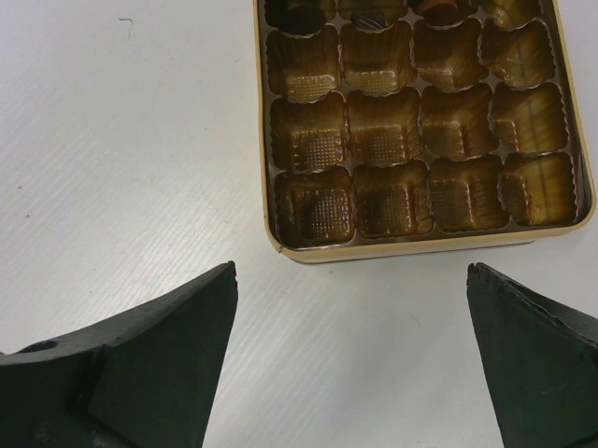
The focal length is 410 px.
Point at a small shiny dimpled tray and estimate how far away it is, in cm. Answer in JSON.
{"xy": [424, 159], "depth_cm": 22.1}
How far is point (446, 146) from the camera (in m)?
0.275
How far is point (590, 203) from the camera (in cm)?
22.3
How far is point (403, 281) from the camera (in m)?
0.267
